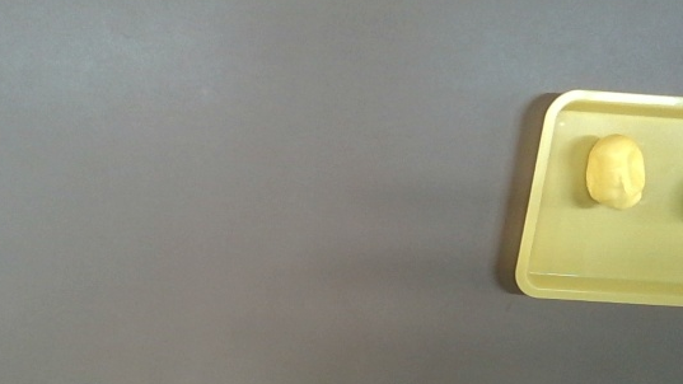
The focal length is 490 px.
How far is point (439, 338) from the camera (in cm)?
67.2
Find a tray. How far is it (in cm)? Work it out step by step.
Position in the image: (585, 249)
Edges: (598, 301), (610, 93)
Span in the image = sqrt((610 - 598)**2 + (301 - 93)**2) = 208 px
Actual span ~ 26.2 cm
Depth = focal length * actual span / span in the image = 490 * 26.2 / 208 = 61.7 cm
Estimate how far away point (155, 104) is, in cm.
60.6
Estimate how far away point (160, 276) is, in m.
0.657
